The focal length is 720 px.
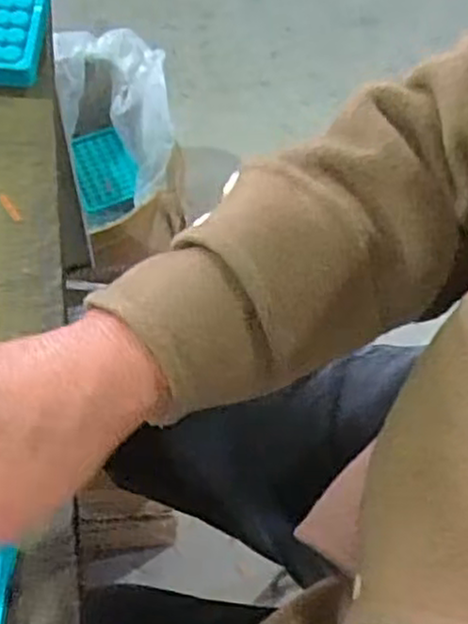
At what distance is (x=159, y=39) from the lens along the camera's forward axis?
4.795ft

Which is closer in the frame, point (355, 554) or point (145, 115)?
point (355, 554)

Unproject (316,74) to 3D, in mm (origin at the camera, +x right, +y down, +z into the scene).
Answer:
(156, -452, 1435)

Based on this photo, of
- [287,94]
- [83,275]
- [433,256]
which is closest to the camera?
[433,256]

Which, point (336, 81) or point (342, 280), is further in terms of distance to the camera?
point (336, 81)

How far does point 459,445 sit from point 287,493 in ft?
0.698

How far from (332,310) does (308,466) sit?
20.2cm

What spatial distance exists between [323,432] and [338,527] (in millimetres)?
79

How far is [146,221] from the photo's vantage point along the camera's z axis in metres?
0.947

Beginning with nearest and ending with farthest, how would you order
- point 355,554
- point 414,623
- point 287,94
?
point 414,623 → point 355,554 → point 287,94

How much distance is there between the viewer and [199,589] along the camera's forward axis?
0.997 metres

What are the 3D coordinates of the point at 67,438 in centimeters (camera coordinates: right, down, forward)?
(-5.4, 4.1, 22.9)

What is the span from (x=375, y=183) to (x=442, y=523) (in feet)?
0.437

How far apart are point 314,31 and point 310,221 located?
132.2 centimetres

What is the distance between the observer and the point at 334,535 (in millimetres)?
392

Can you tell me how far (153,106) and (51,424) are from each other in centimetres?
79.6

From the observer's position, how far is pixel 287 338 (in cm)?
28.1

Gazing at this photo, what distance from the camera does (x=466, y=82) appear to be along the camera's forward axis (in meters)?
0.304

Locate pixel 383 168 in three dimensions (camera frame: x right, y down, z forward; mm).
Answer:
(59, -57, 296)

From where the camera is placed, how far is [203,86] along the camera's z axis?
4.623 ft

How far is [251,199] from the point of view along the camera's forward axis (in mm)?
286

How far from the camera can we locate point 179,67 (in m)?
1.410

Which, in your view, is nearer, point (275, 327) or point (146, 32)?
point (275, 327)
